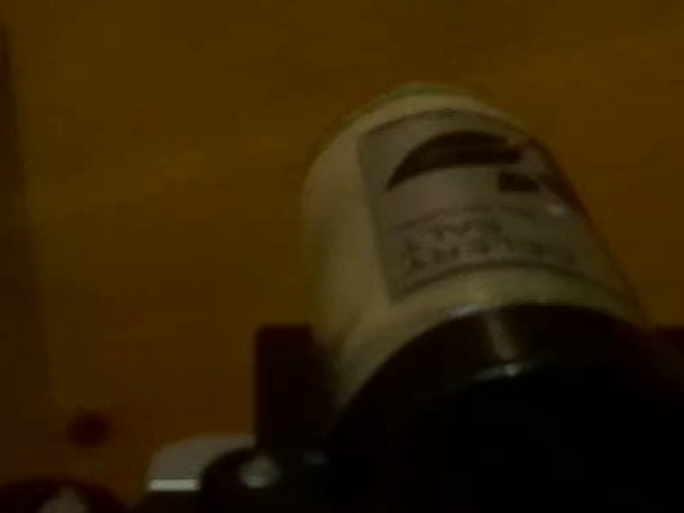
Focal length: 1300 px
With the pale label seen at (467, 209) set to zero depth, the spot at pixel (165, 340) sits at 9.6 cm.
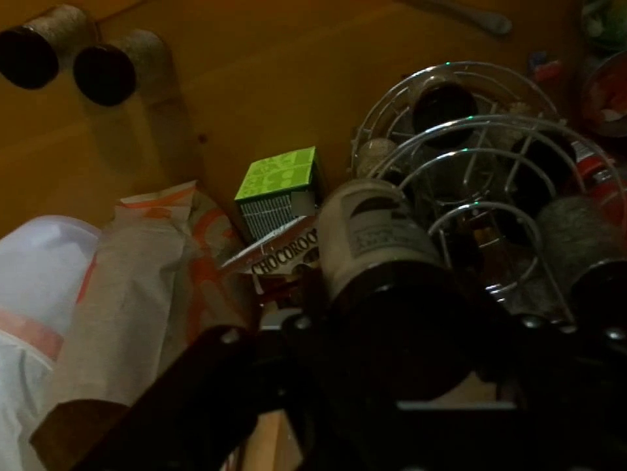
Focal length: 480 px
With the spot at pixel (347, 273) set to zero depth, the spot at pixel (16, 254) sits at 28.6 cm.
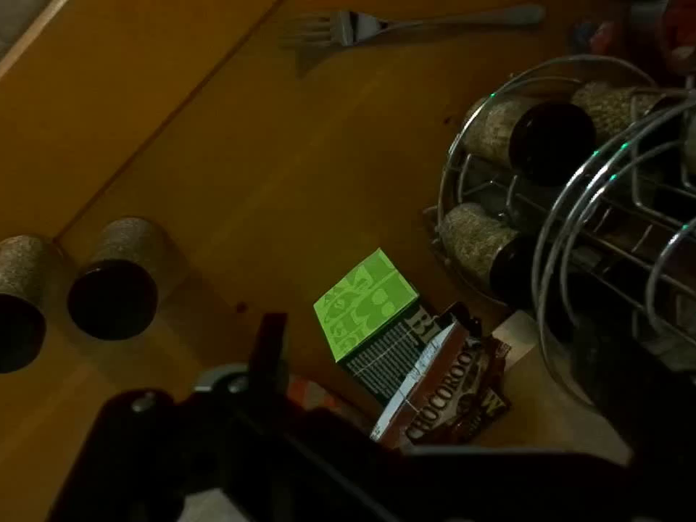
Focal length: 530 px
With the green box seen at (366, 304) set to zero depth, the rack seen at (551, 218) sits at -10.7 cm.
